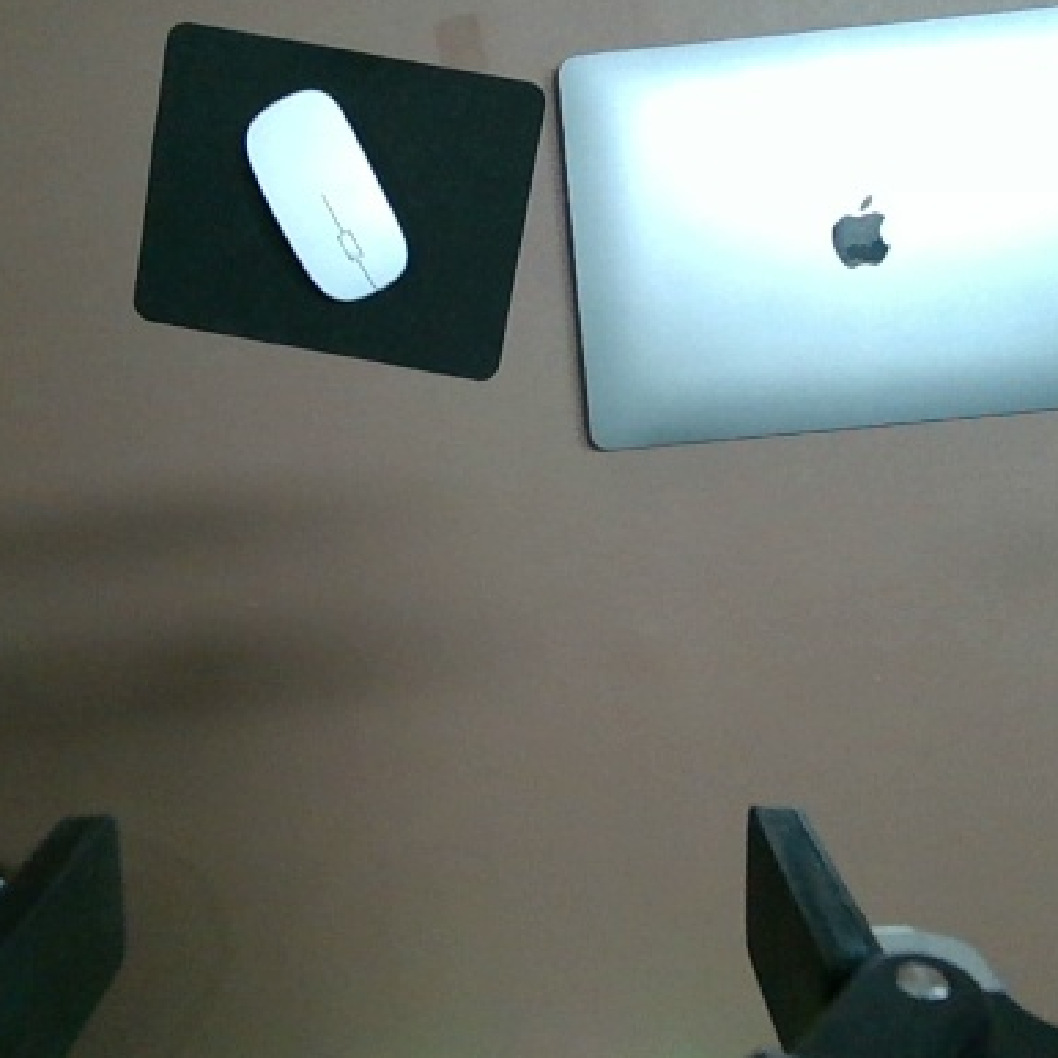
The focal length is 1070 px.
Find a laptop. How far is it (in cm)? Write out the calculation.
Position in the image: (842, 228)
Edges: (846, 32), (882, 422)
Apparent size = sqrt((882 - 846)**2 + (422 - 32)**2) = 392 px
Physical size ~ 20.8 cm
Distance = focal length * physical size / apparent size = 1070 * 20.8 / 392 = 56.8 cm
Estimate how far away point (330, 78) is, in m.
0.569
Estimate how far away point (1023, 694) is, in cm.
61.1
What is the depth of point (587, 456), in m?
0.598
